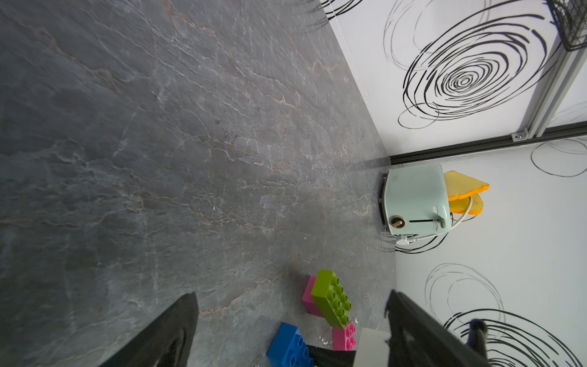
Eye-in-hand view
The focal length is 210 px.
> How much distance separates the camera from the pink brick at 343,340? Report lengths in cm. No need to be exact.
roughly 28 cm
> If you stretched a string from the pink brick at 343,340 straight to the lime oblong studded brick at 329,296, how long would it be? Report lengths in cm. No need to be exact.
roughly 12 cm
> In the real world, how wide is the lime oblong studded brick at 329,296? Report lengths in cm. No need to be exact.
roughly 3 cm
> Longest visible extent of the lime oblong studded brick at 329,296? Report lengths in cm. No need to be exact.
roughly 7 cm
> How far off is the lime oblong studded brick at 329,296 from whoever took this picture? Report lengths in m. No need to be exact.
roughly 0.22 m
